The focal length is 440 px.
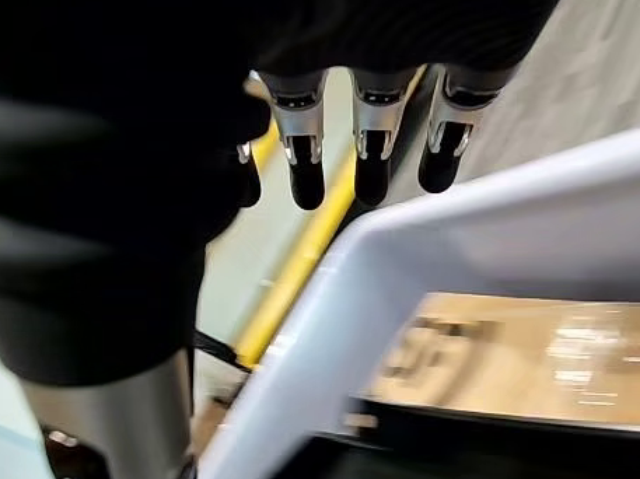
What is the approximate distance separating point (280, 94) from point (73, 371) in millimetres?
92

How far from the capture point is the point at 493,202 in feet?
0.64

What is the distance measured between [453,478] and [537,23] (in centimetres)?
15.4

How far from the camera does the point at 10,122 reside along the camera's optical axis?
48 millimetres

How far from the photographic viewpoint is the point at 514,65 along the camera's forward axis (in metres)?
0.09

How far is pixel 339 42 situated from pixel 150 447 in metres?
0.07

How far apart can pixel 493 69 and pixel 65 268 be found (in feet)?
0.28

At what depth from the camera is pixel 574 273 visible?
18.8 centimetres

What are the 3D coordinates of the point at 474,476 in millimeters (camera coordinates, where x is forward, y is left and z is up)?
(156, -58, -89)

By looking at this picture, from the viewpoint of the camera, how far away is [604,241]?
0.17 metres

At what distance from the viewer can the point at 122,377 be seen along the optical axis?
0.06m

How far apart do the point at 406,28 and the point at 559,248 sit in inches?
5.75

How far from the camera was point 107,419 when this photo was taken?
0.217 feet

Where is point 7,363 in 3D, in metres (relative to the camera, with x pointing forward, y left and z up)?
(0.061, 0.042, -0.017)

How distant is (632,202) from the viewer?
145mm

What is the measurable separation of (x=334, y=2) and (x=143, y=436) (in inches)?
2.75

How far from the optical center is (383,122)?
0.487 ft

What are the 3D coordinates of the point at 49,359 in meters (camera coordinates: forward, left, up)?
(0.060, 0.035, -0.016)
